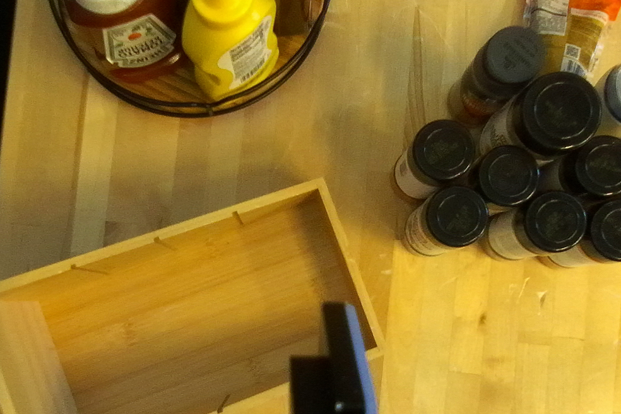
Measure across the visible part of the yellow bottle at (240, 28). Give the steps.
Physical size ≈ 6.6 cm
Edges: (181, 31), (272, 27)
Size in the image = √((272 - 181)² + (31 - 27)²) = 91 px
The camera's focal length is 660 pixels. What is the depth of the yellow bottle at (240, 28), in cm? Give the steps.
Distance = focal length · physical size / size in the image = 660 · 6.6 / 91 = 47.9 cm
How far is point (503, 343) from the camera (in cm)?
57.1
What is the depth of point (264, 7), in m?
0.454
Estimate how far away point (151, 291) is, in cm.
57.2
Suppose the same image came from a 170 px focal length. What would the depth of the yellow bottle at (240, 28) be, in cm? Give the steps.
Distance = focal length · physical size / size in the image = 170 · 6.6 / 91 = 12.3 cm
